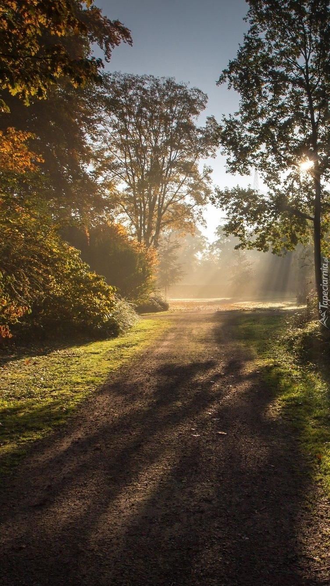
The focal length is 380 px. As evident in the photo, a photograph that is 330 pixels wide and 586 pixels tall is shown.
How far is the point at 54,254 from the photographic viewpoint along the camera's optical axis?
34.8 ft

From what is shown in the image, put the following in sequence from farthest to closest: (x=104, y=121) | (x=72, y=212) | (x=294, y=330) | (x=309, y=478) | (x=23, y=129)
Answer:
1. (x=104, y=121)
2. (x=72, y=212)
3. (x=23, y=129)
4. (x=294, y=330)
5. (x=309, y=478)

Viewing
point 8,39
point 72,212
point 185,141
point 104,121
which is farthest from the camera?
point 185,141

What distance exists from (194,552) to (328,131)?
14025 mm

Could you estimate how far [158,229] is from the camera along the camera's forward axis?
105 ft

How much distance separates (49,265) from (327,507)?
8933 millimetres

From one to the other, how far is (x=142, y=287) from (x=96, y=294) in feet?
41.9

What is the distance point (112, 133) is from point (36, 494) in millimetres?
28884

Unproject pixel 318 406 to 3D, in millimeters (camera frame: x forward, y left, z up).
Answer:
(5773, -2308, -1709)

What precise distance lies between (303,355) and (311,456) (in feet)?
16.8

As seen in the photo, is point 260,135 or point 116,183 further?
point 116,183

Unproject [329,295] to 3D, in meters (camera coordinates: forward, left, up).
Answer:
(13.24, -5.66, -0.08)

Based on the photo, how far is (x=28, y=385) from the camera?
7.05 meters

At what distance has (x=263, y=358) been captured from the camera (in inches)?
359

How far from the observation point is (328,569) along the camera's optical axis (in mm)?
2518

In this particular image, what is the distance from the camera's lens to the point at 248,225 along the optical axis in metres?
14.7

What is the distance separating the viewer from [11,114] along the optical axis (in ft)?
51.6

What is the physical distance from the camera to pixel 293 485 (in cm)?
358

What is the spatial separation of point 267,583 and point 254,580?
81 mm

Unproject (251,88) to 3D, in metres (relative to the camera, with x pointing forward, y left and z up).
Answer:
(13.84, -3.10, 7.36)

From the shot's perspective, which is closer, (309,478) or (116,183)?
(309,478)

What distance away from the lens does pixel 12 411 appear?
18.9 feet

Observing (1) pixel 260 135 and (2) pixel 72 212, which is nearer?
(1) pixel 260 135
